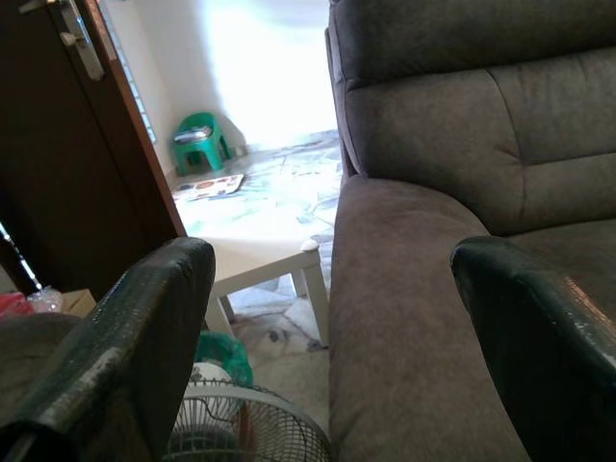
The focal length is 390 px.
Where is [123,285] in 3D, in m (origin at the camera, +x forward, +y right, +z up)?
(0.070, -0.034, -0.011)

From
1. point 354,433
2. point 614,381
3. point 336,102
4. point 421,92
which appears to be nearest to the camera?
point 614,381

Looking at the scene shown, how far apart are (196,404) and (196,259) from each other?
44.1 centimetres

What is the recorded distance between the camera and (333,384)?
1.245 feet

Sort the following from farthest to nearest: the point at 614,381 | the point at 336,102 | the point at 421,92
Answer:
the point at 336,102 > the point at 421,92 > the point at 614,381

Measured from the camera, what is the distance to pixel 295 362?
3.702 ft

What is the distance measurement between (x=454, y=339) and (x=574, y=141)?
566mm

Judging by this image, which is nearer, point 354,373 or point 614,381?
point 614,381

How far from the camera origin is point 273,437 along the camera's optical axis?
1.488 ft

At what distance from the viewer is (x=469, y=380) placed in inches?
12.60

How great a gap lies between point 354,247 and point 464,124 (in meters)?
0.35

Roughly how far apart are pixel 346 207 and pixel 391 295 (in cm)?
32.8

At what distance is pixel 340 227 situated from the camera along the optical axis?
669 millimetres

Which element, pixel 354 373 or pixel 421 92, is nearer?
pixel 354 373

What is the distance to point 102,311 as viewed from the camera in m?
0.06

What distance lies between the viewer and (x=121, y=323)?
0.199ft

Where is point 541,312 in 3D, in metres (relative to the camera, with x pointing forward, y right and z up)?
(0.065, 0.039, -0.015)

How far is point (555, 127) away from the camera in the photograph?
27.99 inches

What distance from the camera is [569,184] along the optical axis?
2.361 feet

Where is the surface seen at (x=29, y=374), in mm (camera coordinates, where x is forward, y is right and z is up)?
(460, -338, -179)

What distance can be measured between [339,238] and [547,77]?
0.50 m

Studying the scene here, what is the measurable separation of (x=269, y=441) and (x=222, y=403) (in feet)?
0.24

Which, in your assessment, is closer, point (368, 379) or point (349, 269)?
point (368, 379)
